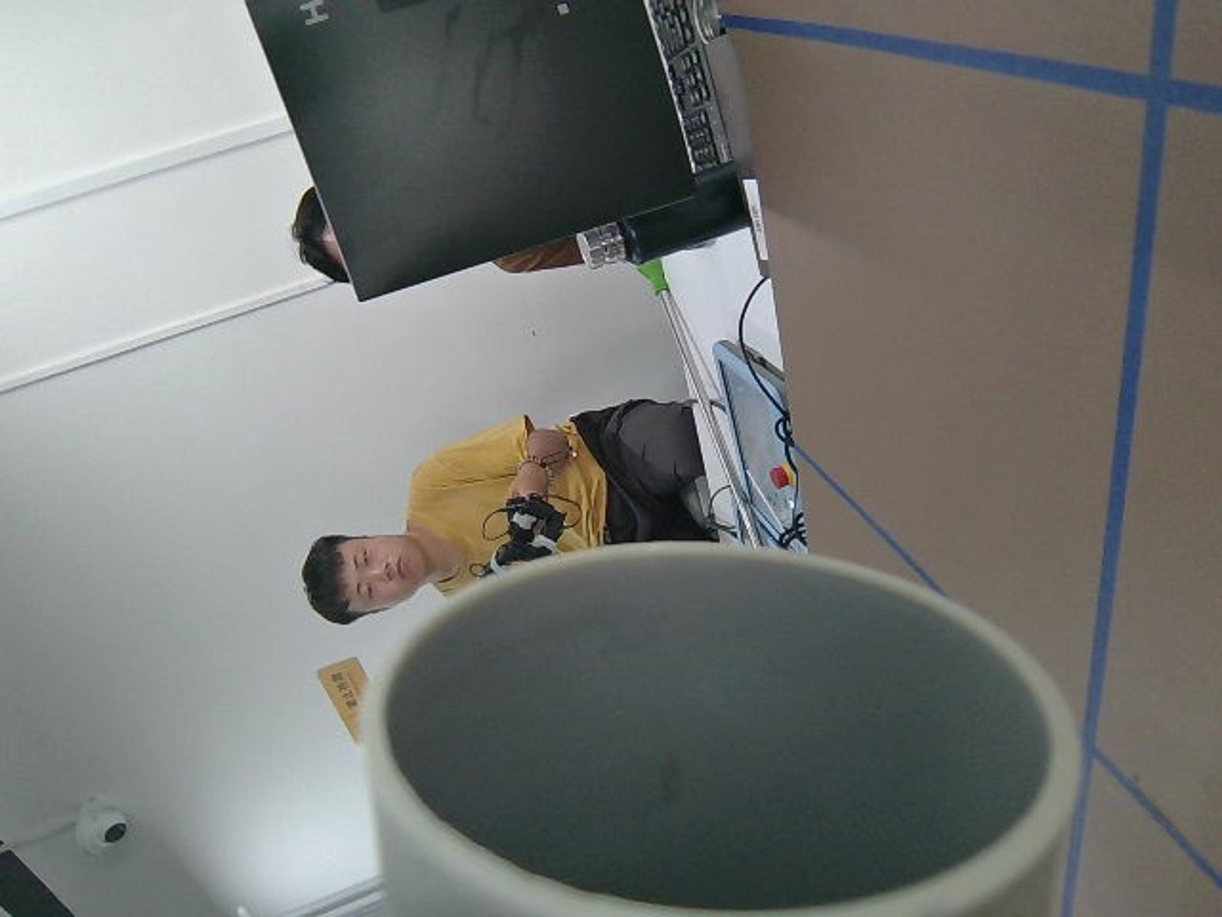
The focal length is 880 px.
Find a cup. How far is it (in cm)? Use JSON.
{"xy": [634, 730], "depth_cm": 14.6}
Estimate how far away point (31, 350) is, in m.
2.52
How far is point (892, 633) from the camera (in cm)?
13.2
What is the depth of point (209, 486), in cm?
280.8
